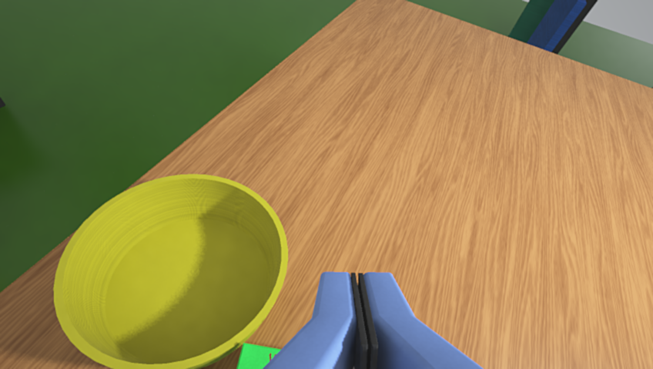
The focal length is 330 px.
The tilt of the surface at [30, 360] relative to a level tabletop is 0°.
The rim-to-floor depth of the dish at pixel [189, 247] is 4.3 centimeters.
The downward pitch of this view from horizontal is 49°.
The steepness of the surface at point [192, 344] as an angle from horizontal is 0°.
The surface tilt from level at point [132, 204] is 81°.
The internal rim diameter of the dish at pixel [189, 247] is 12.3 centimeters.
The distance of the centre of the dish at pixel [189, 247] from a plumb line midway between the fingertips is 10.3 centimeters.
